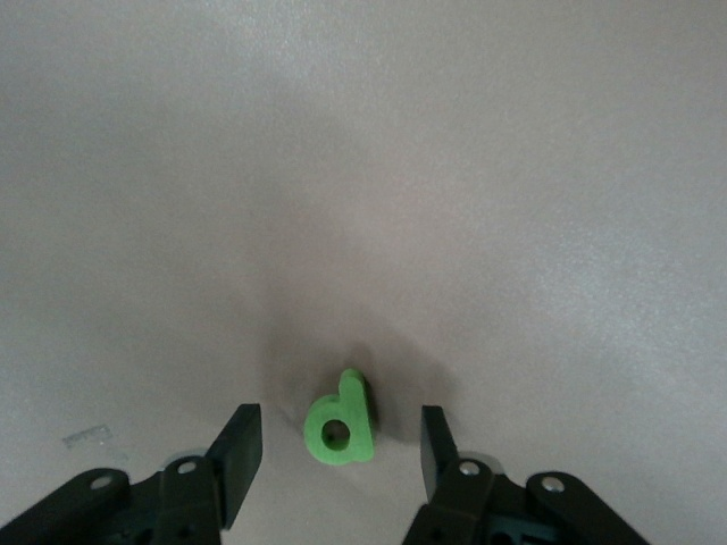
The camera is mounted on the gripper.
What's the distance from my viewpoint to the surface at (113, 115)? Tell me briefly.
Somewhere near 0.149 m.
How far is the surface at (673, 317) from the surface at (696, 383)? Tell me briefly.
Around 0.026 m.
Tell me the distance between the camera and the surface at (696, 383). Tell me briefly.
The depth is 0.152 m.
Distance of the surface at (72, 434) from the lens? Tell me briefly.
0.170 m.
